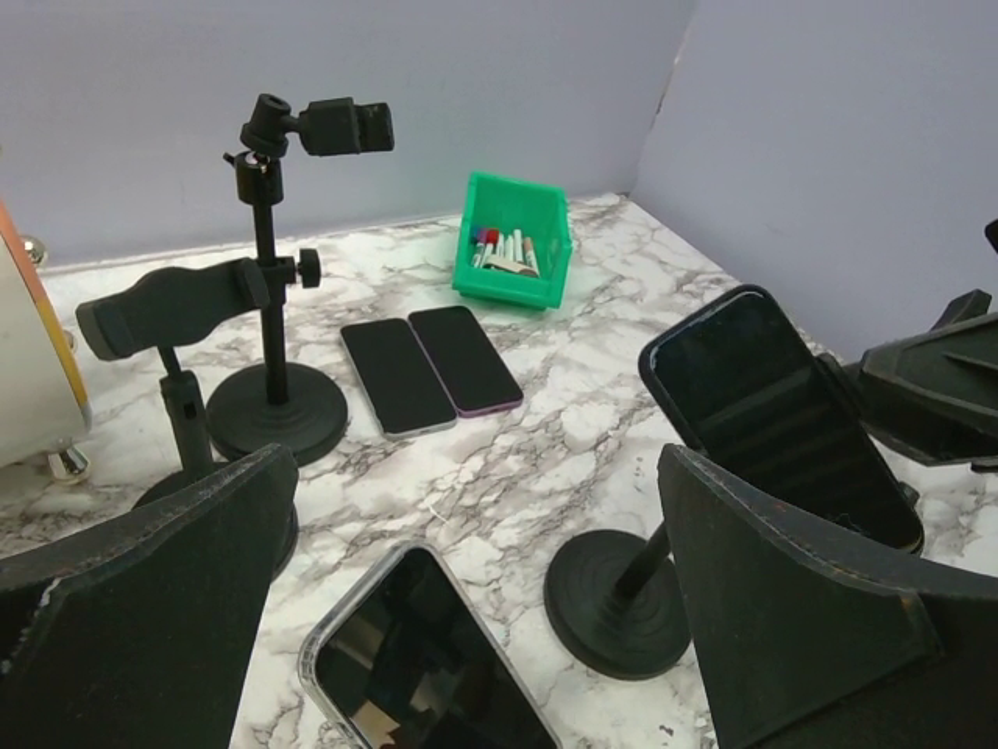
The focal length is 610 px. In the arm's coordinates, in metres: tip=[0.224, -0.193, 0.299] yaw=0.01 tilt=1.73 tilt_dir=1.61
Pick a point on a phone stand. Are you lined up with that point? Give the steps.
Phone stand: pixel (278, 401)
Going straight down, the gripper lands at: (415, 705)
Error right in the image ≈ -0.127 m
Error up in the image ≈ 0.261 m
Image right, in the arm's axes = (cos(yaw), sin(yaw)) = (cos(0.01), sin(0.01)) = (1.000, 0.010)
Image up, in the arm's axes = (-sin(yaw), cos(yaw)) = (-0.010, 1.000)
Move = error right * image right + error up * image up = -0.127 * (1.000, 0.010) + 0.261 * (-0.010, 1.000) = (-0.130, 0.260) m
Target = tip + move = (0.224, -0.193) + (-0.130, 0.260) = (0.094, 0.067) m
Distance to move = sqrt((-0.130)^2 + 0.260^2) = 0.291 m
Lined up (within 0.02 m)? 0.291 >= 0.02, so no
